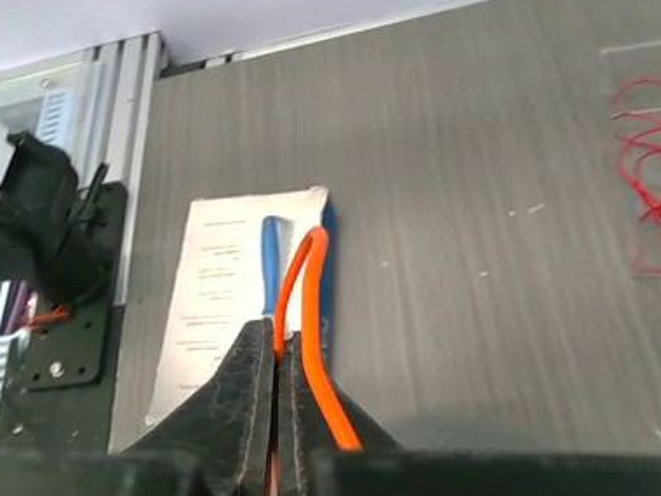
At what distance from the camera does the spot at pixel <647, 437> appear? (Unit: mm)
415

depth from camera for the spot at pixel <454, 134>
(Unit: mm)
574

How far into the scene is the spot at pixel <228, 281>, counting from the camera? (Unit: mm)
504

